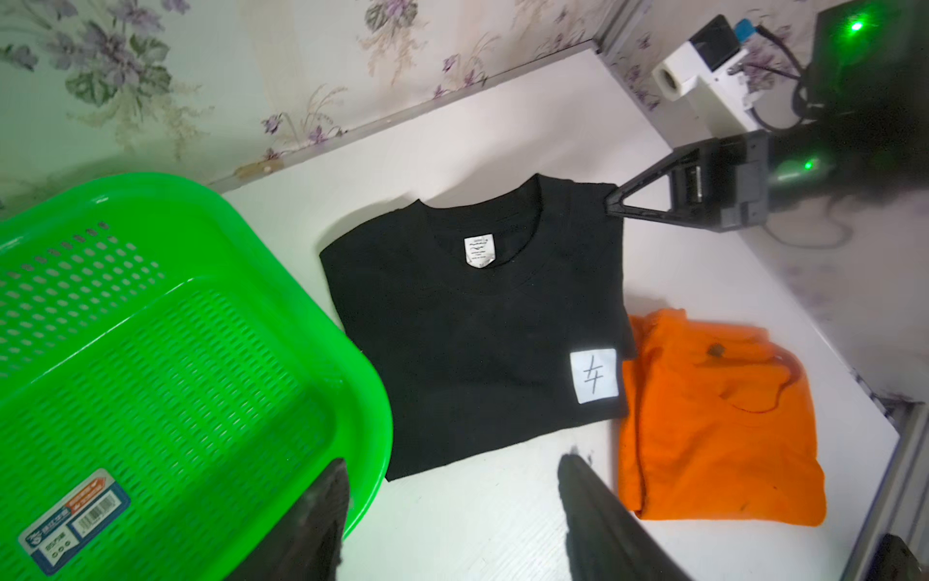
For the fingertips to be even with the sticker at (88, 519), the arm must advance three inches.
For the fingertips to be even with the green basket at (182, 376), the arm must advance six inches.
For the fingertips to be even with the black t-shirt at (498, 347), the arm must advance eight inches.
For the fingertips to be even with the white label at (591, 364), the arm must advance eight inches.
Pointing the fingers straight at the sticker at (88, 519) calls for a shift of ten inches to the left and six inches down.
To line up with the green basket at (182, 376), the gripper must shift left.
